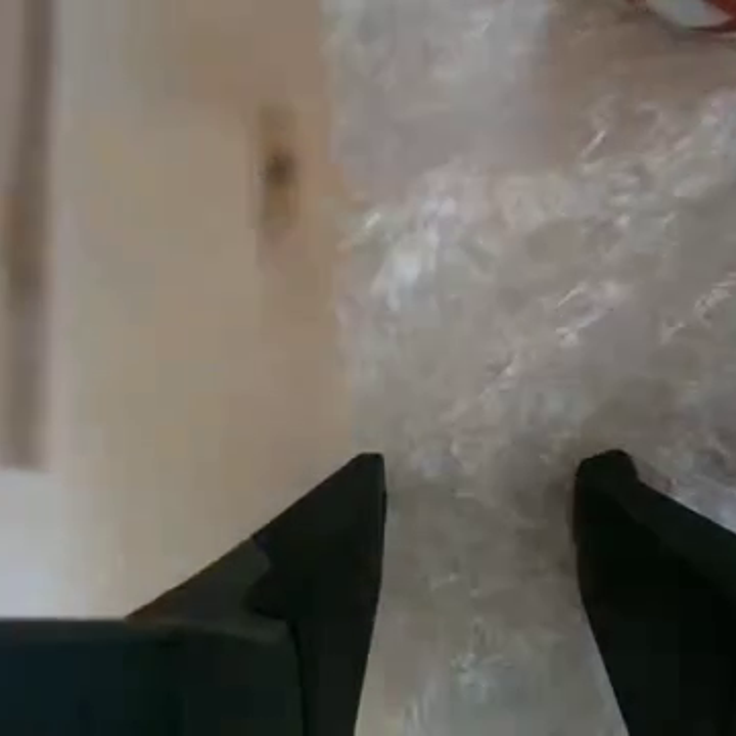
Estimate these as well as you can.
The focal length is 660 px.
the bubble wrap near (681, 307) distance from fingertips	4.2 centimetres
